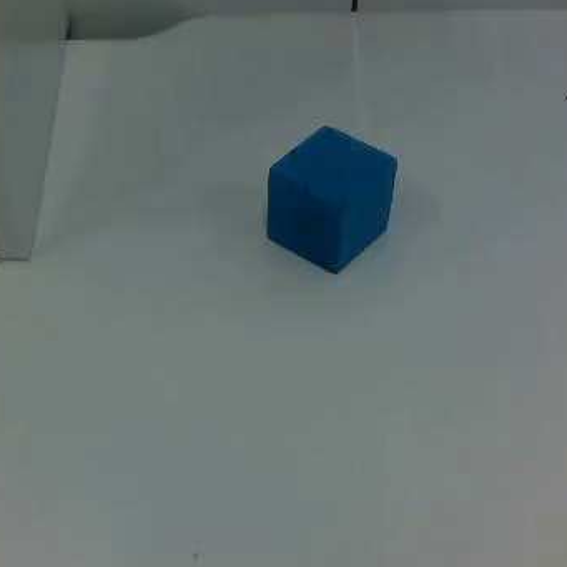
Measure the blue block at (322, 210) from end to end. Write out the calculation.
Actual size ≈ 6.9 cm
Opposite edges: (300, 256), (358, 140)
Apparent size = √((358 − 300)² + (256 − 140)²) = 130 px
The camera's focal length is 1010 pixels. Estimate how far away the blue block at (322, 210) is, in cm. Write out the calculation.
Depth = focal length × actual size / apparent size = 1010 × 6.9 / 130 = 53.6 cm
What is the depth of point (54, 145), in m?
0.645
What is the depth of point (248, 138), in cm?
64.2
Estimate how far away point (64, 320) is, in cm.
54.5
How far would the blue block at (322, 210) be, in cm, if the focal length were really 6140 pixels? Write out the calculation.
Depth = focal length × actual size / apparent size = 6140 × 6.9 / 130 = 325.9 cm
